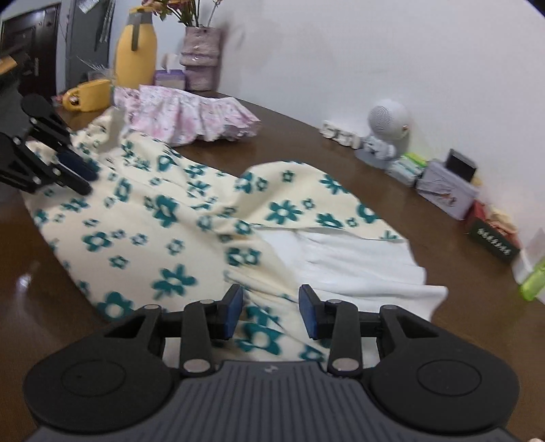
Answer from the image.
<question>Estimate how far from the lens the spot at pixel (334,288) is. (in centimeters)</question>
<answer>17 centimeters or so.</answer>
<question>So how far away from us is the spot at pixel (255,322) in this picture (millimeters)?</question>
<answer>The camera is 143 millimeters from the spot at pixel (255,322).</answer>
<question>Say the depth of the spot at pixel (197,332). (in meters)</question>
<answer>Around 0.07 meters.</answer>
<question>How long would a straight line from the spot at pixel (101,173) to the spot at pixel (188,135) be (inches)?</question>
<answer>About 6 inches.</answer>
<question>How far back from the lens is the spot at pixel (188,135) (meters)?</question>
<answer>0.35 meters or so.</answer>
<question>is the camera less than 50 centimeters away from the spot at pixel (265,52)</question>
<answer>Nope.</answer>
